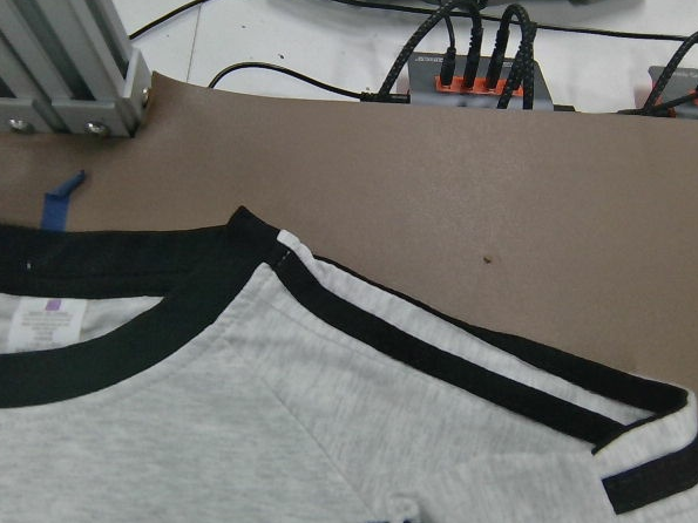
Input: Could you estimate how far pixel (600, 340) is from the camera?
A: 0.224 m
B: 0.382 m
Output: A
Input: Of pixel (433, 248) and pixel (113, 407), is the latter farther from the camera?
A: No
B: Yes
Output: A
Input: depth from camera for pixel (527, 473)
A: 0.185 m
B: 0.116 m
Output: A
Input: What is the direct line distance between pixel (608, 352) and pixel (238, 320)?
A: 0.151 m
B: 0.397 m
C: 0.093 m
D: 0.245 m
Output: A
